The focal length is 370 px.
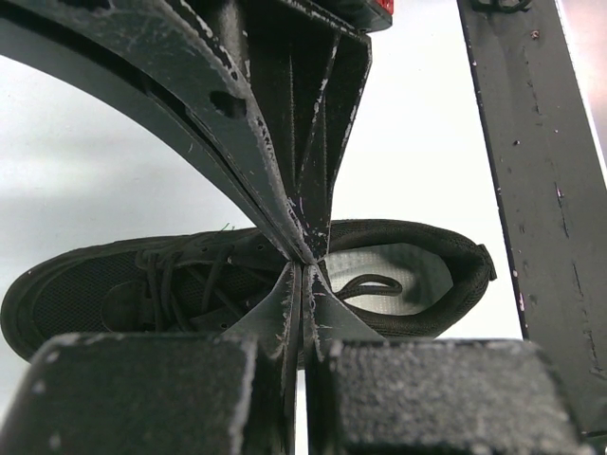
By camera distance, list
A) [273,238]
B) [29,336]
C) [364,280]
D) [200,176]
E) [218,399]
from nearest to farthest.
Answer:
[218,399] → [273,238] → [29,336] → [364,280] → [200,176]

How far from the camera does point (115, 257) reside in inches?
8.08

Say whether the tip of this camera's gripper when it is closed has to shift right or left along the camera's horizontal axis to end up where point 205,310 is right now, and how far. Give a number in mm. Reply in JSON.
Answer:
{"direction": "left", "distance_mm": 50}

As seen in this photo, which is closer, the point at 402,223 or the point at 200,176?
the point at 402,223

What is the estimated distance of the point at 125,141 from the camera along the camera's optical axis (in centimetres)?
28.7

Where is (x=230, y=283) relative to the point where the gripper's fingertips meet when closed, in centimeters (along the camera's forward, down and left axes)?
(3.5, 0.9, 3.6)

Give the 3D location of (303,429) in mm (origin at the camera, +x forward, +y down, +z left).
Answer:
(97, 52, 1)

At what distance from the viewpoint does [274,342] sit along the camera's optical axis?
0.244ft

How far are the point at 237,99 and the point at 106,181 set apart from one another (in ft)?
0.791

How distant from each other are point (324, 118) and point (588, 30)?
1.505 ft

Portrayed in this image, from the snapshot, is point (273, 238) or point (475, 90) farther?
point (475, 90)

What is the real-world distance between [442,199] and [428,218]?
0.95 inches

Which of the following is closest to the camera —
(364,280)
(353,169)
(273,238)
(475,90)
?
(273,238)

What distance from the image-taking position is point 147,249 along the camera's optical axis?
0.205m

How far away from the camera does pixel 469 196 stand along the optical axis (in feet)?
1.100

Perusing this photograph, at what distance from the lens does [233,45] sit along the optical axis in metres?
0.070

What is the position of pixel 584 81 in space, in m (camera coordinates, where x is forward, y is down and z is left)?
(0.391, -0.158, -0.296)

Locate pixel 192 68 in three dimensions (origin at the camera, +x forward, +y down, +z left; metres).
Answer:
(0.070, -0.031, 0.022)

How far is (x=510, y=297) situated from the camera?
0.320 metres

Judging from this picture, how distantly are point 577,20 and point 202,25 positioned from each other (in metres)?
0.512

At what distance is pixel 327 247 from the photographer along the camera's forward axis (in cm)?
13.8

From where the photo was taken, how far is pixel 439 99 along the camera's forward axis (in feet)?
1.161

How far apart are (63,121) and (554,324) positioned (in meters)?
0.436

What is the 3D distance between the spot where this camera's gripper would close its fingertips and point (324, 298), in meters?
0.044

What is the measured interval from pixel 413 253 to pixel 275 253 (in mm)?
112

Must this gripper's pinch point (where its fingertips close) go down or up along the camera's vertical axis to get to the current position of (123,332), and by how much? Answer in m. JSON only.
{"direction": "down", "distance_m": 0.036}

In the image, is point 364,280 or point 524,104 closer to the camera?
point 364,280
